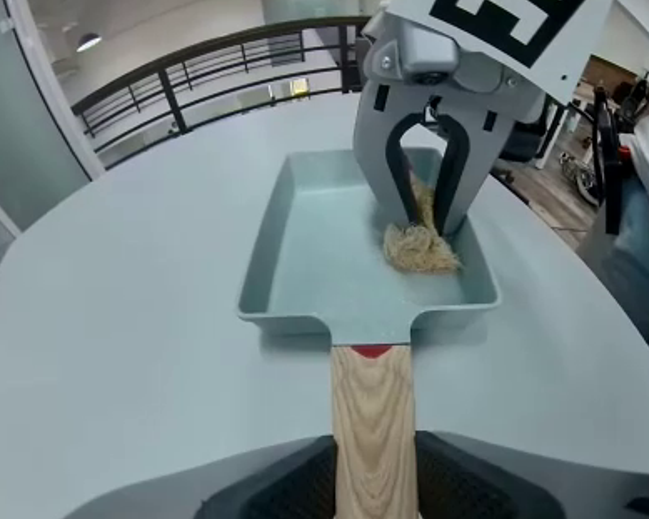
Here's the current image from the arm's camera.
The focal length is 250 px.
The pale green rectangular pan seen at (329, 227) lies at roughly 23.6cm from the camera.
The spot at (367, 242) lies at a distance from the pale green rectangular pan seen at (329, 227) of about 4.0cm.
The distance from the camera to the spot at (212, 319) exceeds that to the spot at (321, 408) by 5.5cm.
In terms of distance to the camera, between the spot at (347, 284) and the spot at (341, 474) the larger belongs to the spot at (347, 284).
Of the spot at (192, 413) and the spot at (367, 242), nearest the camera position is the spot at (192, 413).
